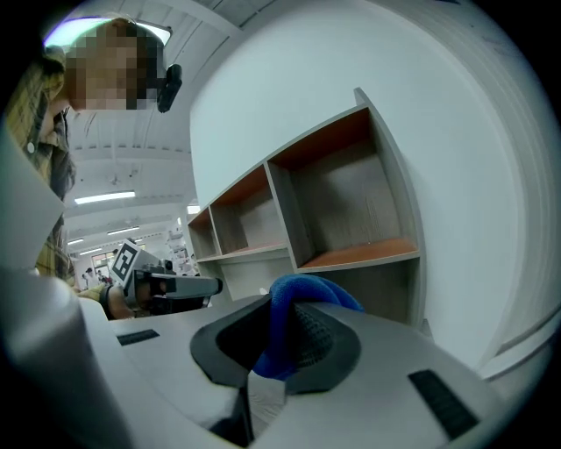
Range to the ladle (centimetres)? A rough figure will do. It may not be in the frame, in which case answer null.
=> null
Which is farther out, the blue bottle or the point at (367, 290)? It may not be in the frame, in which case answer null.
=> null
